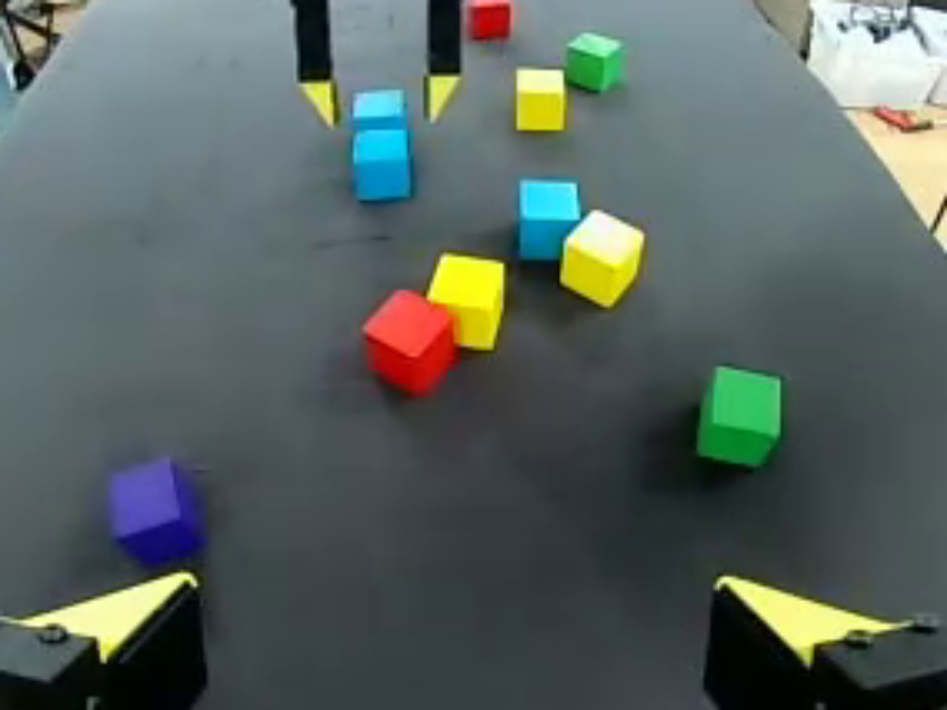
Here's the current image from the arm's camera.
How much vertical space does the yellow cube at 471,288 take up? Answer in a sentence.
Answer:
It stands 0.029 m high.
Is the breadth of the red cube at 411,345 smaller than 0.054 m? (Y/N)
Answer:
Y
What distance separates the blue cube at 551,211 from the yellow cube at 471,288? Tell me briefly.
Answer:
Estimated: 0.067 m.
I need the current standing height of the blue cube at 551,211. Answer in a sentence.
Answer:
I'd say 0.029 m.
